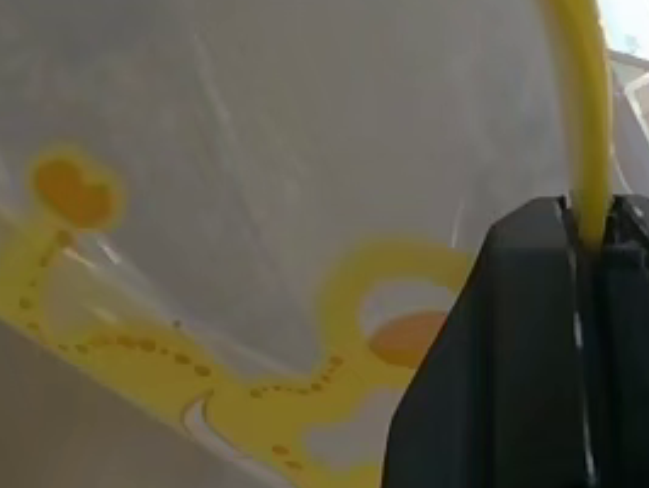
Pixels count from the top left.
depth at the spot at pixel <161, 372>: 0.161 meters
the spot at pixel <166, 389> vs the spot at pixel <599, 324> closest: the spot at pixel <599, 324>
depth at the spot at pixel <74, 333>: 0.163 meters
